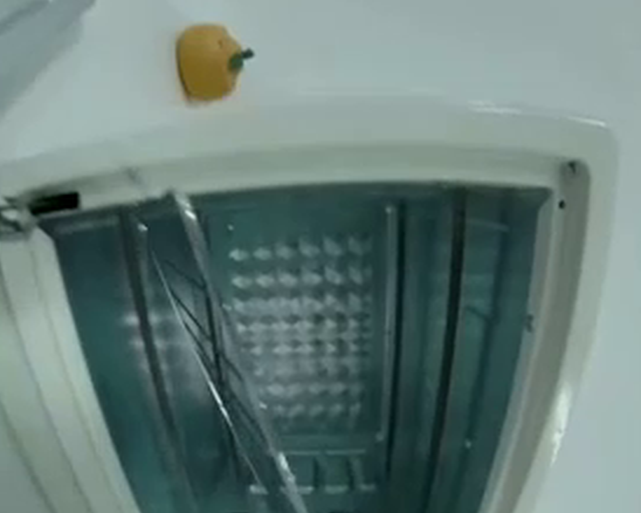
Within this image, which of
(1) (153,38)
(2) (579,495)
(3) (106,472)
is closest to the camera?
(3) (106,472)

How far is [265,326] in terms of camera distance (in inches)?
15.58

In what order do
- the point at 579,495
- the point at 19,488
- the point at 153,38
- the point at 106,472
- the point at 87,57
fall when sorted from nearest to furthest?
the point at 19,488, the point at 106,472, the point at 87,57, the point at 153,38, the point at 579,495

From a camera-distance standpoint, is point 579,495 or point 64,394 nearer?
point 64,394

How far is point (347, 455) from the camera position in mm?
393

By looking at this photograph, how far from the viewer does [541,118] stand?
0.116m

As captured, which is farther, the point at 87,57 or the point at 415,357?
the point at 415,357

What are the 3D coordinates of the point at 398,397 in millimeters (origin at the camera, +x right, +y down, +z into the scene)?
(91, 155, 371)

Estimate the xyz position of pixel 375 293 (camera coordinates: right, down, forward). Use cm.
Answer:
(6.1, 4.0, 38.6)

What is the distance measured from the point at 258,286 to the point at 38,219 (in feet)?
0.890

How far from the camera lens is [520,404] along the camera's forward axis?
144 millimetres

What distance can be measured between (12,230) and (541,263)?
21.9cm

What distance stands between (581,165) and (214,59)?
1.389 ft

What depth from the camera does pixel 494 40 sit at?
520mm

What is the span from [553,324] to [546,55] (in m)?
0.600

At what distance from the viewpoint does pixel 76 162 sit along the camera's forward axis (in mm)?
118

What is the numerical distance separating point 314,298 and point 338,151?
0.926ft

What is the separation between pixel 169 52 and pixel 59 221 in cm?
34.7

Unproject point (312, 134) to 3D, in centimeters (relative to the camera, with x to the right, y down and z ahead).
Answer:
(-0.2, -4.0, 11.7)

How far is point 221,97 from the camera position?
0.454 meters

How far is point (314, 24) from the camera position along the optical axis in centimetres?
51.1

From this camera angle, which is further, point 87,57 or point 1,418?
point 87,57

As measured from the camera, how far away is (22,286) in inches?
4.70
